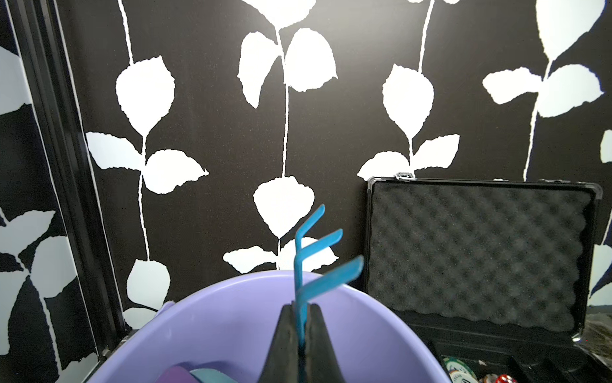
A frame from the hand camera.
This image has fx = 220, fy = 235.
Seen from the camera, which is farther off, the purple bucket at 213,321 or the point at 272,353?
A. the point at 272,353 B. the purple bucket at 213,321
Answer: B
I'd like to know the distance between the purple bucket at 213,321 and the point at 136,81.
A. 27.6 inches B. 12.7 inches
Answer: B
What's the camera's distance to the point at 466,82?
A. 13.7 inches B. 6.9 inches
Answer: A
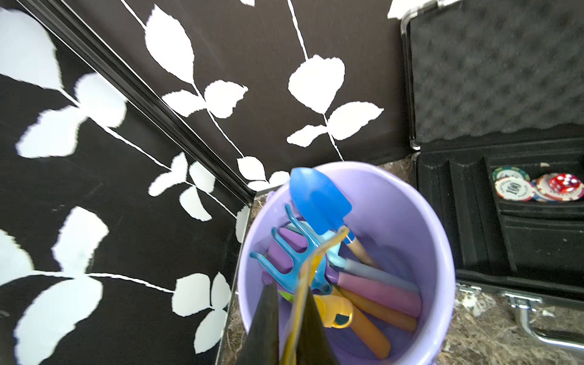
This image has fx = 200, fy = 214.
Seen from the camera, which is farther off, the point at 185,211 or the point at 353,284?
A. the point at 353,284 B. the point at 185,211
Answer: B
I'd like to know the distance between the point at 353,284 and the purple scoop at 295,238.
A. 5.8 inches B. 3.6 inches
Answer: B
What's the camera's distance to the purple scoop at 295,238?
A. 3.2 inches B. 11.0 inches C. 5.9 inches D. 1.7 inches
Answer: B
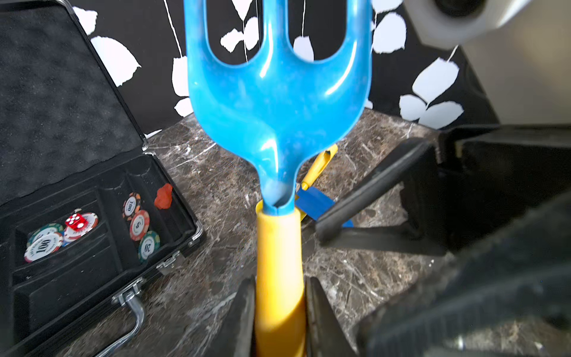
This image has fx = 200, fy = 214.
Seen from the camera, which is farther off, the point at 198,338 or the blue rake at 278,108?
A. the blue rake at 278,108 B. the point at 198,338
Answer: B
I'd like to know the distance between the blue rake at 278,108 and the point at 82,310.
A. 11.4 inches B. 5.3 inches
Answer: A
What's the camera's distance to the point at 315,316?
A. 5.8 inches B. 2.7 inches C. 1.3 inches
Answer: B
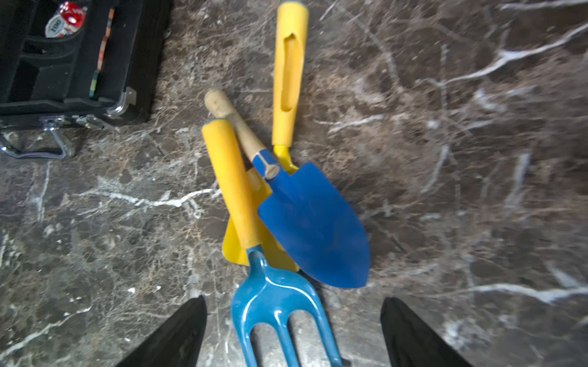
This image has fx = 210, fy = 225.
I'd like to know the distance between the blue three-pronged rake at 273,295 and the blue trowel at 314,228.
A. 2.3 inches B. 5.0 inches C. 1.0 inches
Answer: A
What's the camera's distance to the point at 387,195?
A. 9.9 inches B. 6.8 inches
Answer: B
